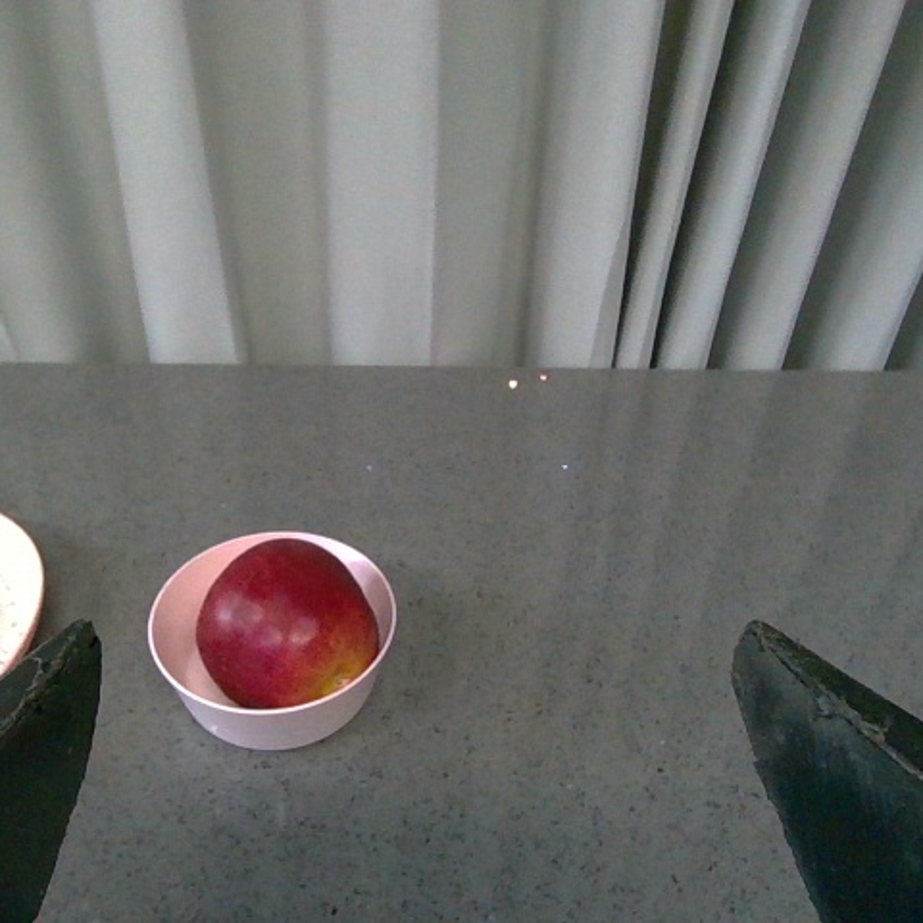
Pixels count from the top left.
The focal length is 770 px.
Prompt: If you read the photo like a line of Hebrew text, does the apple come before or after the middle?
Response: after

Prompt: Scanning sideways across the image, starting from which edge, right or left, would the apple turn up sooner?
Response: left

